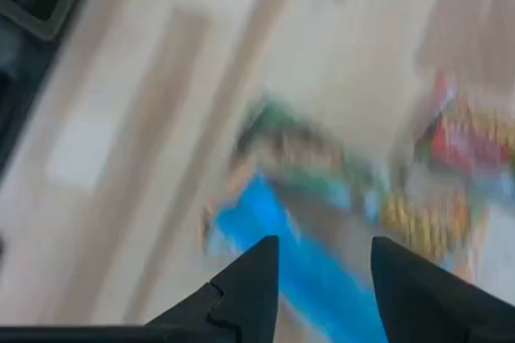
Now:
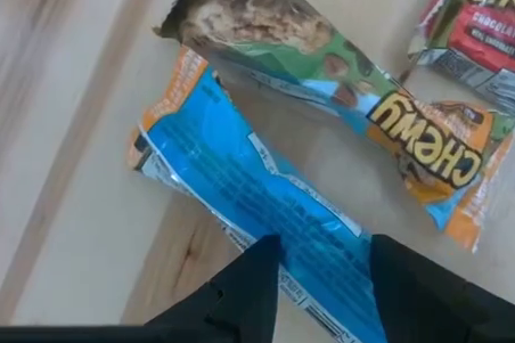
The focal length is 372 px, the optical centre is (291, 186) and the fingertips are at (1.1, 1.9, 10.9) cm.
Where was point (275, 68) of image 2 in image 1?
[308, 183]
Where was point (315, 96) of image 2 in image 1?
[337, 199]
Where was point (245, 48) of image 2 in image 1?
[287, 170]
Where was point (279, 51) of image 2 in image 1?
[310, 171]
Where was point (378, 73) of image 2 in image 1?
[380, 183]
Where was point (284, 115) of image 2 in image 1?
[317, 210]
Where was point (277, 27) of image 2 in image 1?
[307, 156]
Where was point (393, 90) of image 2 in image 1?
[390, 194]
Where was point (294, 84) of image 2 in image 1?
[322, 193]
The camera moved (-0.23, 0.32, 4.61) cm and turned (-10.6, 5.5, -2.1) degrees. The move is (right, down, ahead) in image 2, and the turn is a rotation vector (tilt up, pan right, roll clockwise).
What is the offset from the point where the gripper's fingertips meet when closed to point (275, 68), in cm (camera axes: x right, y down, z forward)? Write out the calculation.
Match in image 1: (308, 183)
Lens distortion: small
With the camera's turn undone = (308, 183) rotated by (10.6, -5.5, 2.1) degrees = (274, 113)
Shift in y = 113 − 68 = 45 px
Pixels from centre = 113 − 186 = -73 px
Depth = (focal length × move down − pixels from centre × move ahead) ÷ shift = (372 × 0.32 − (-73) × 4.61) ÷ 45 = (119.04 − (-336.53)) ÷ 45 = 455.57 ÷ 45 = 10.1 cm
Right of the camera = (x − centre x) × depth ÷ focal length = (275 − 291) × 10.1 ÷ 372 = -0.4 cm
Down from the camera = (y − centre y) × depth ÷ focal length = (68 − 186) × 10.1 ÷ 372 = -3.2 cm
From the fingertips = (right, down, depth) − fingertips = (-0.4, -3.2, 10.1) − (1.1, 1.9, 10.9) = (-1.5, -5.1, -0.8) cm
Is that point where the fingertips would close? no
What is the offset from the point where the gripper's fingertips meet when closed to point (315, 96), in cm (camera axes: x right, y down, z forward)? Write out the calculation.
Match in image 1: (337, 199)
Lens distortion: small
With the camera's turn undone = (337, 199) rotated by (10.6, -5.5, 2.1) degrees = (302, 131)
Shift in y = 131 − 96 = 35 px
Pixels from centre = 131 − 186 = -55 px
Depth = (focal length × move down − pixels from centre × move ahead) ÷ shift = (372 × 0.32 − (-55) × 4.61) ÷ 35 = (119.04 − (-253.55)) ÷ 35 = 372.59 ÷ 35 = 10.6 cm
Right of the camera = (x − centre x) × depth ÷ focal length = (315 − 291) × 10.6 ÷ 372 = 0.7 cm
Down from the camera = (y − centre y) × depth ÷ focal length = (96 − 186) × 10.6 ÷ 372 = -2.6 cm
From the fingertips = (right, down, depth) − fingertips = (0.7, -2.6, 10.6) − (1.1, 1.9, 10.9) = (-0.4, -4.5, -0.3) cm
Is that point where the fingertips would close? no
